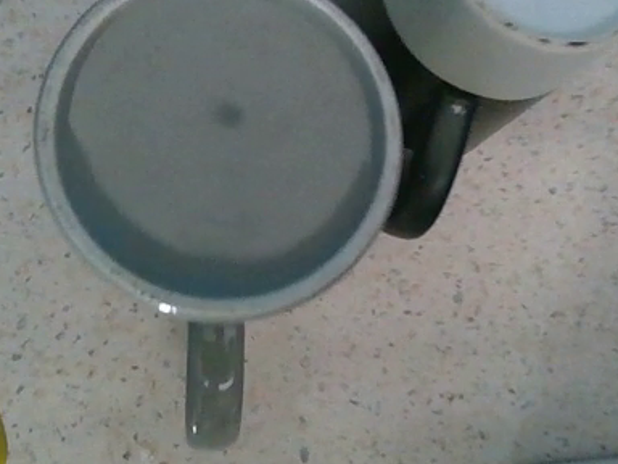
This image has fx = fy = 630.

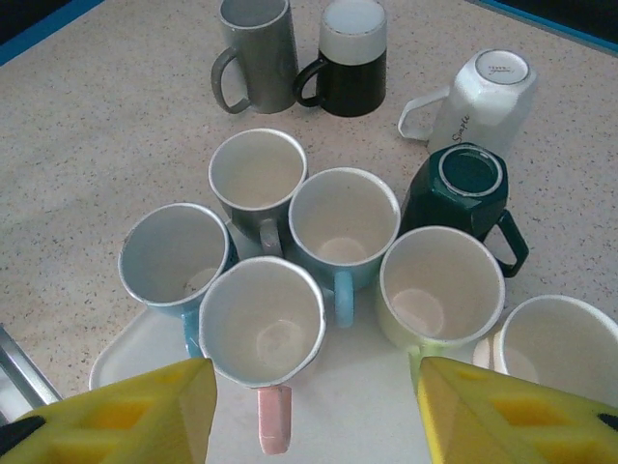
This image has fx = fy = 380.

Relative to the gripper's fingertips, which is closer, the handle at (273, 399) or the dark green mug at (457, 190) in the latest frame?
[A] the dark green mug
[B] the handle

B

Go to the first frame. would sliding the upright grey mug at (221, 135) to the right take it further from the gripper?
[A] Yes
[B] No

B

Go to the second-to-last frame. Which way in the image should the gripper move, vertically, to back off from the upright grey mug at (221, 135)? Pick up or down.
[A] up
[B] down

B

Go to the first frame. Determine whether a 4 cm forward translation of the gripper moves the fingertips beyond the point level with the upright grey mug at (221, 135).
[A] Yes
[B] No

B

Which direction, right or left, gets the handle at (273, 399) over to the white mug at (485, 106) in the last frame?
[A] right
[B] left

A

